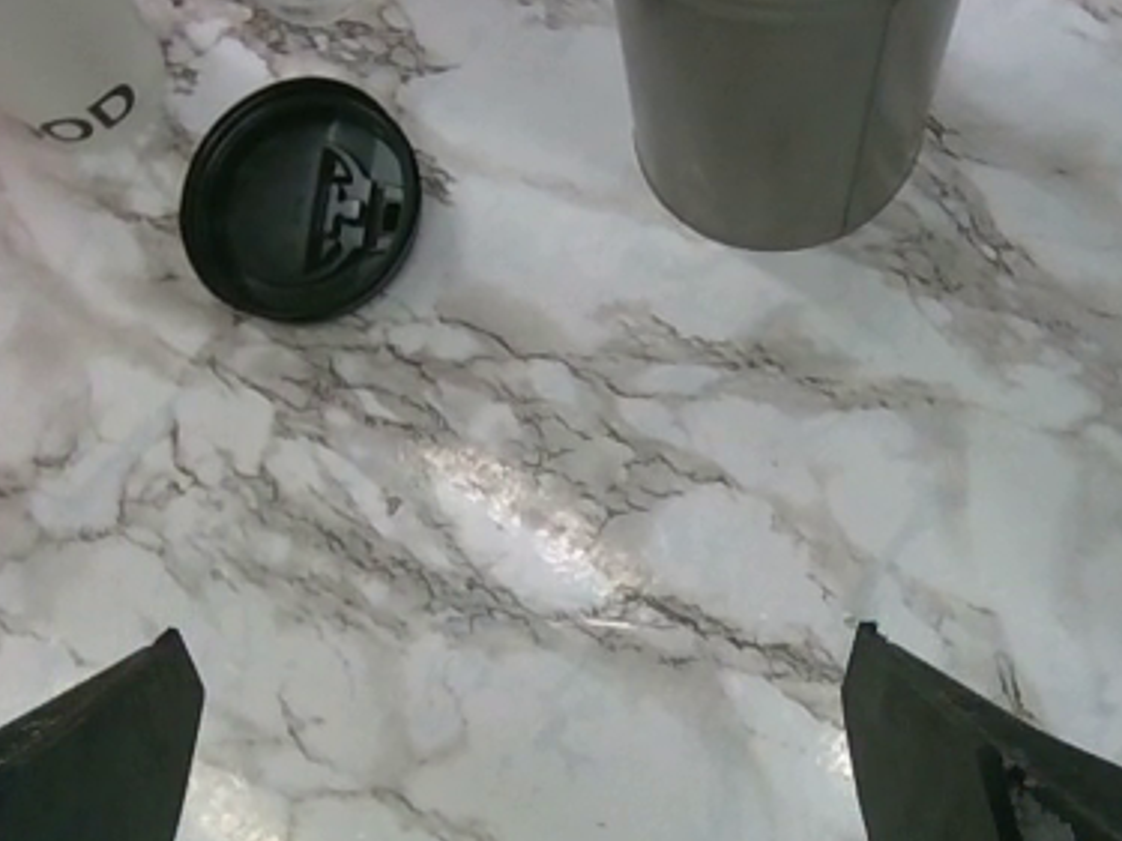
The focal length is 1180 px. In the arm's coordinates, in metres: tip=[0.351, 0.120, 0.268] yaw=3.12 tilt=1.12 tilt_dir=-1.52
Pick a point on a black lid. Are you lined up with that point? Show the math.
Black lid: pixel (300, 187)
Where the gripper would land if lowered straight down: (649, 762)
Error right in the picture ≈ -0.125 m
Error up in the picture ≈ 0.214 m
Picture right, in the arm's axes = (cos(yaw), sin(yaw)) = (cos(3.12), sin(3.12)) = (-1.000, 0.022)
Picture up, in the arm's axes = (-sin(yaw), cos(yaw)) = (-0.022, -1.000)
Move = error right · picture right + error up · picture up = -0.125 · (-1.000, 0.022) + 0.214 · (-0.022, -1.000) = (0.120, -0.217) m
Target = tip + move = (0.351, 0.120) + (0.120, -0.217) = (0.471, -0.097) m
Length of the move = √(0.120² + (-0.217)²) = 0.248 m
Lined up (within 0.02 m)? 0.248 ≥ 0.02, so no
